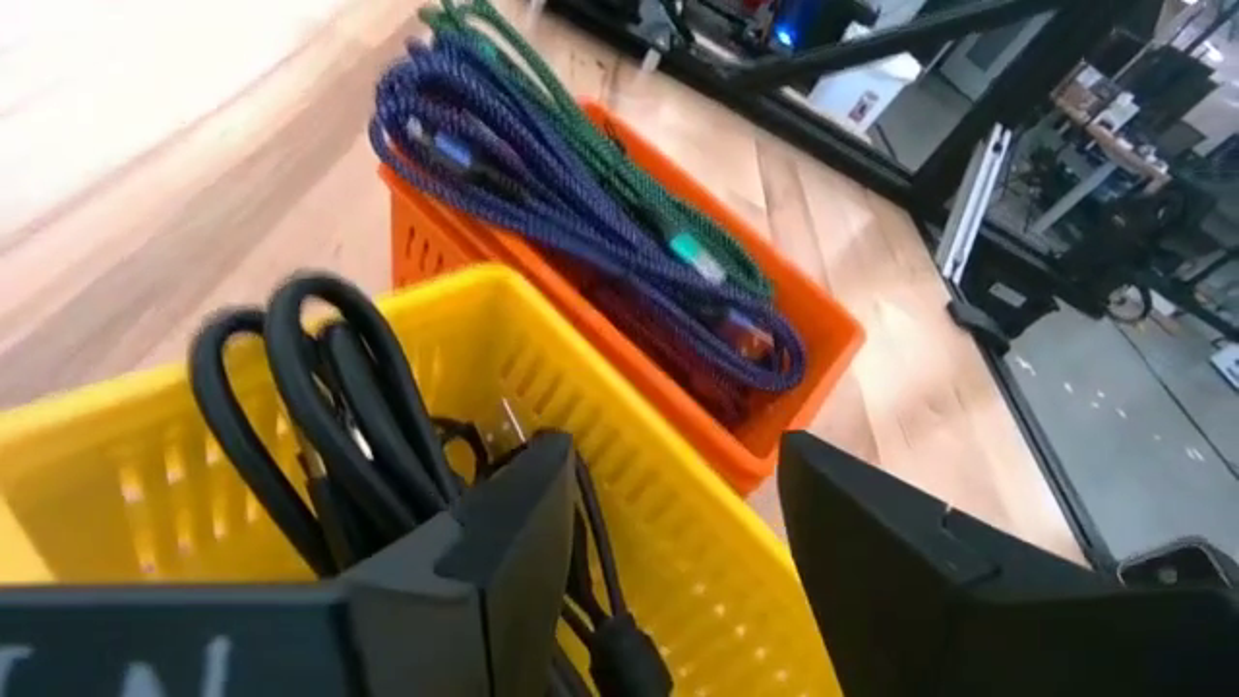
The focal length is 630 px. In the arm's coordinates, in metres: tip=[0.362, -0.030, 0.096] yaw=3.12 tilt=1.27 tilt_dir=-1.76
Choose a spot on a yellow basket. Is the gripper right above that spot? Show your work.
Yellow basket: pixel (136, 510)
Where the gripper would land: (491, 683)
Offset right in the image ≈ -0.085 m
Offset up in the image ≈ -0.002 m
Image right, in the arm's axes = (cos(yaw), sin(yaw)) = (cos(3.12), sin(3.12)) = (-1.000, 0.022)
Image up, in the arm's axes = (-sin(yaw), cos(yaw)) = (-0.022, -1.000)
Move = offset right × image right + offset up × image up = -0.085 × (-1.000, 0.022) + (-0.002) × (-0.022, -1.000) = (0.085, 0.000) m
New position = tip + move = (0.362, -0.030) + (0.085, 0.000) = (0.447, -0.030) m
Length of the move = √(0.085² + 0.000²) = 0.085 m
Lined up (within 0.02 m)? 0.085 ≥ 0.02, so no
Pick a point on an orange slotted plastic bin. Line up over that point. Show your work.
Orange slotted plastic bin: pixel (440, 241)
Where the gripper would land: (491, 683)
Offset right in the image ≈ -0.054 m
Offset up in the image ≈ 0.092 m
Image right, in the arm's axes = (cos(yaw), sin(yaw)) = (cos(3.12), sin(3.12)) = (-1.000, 0.022)
Image up, in the arm's axes = (-sin(yaw), cos(yaw)) = (-0.022, -1.000)
Move = offset right × image right + offset up × image up = -0.054 × (-1.000, 0.022) + 0.092 × (-0.022, -1.000) = (0.052, -0.093) m
New position = tip + move = (0.362, -0.030) + (0.052, -0.093) = (0.414, -0.123) m
Length of the move = √(0.052² + (-0.093)²) = 0.107 m
Lined up to begin with (within 0.02 m)? 0.107 ≥ 0.02, so no
